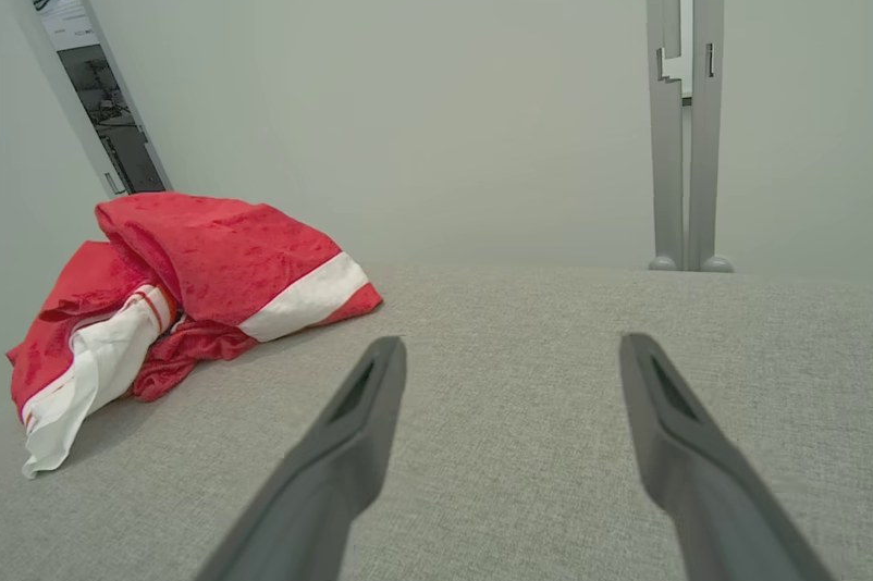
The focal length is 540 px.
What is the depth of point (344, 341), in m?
0.410
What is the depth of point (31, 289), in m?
0.766
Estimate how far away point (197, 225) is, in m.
0.408
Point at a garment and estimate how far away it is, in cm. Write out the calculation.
Location: (210, 273)
Endpoints: (13, 368), (302, 223)
Size in pixels = √((302 − 13)² + (368 − 223)²) = 323 px
Real size ≈ 25.1 cm
Depth = focal length × real size / size in pixels = 540 × 25.1 / 323 = 42.0 cm
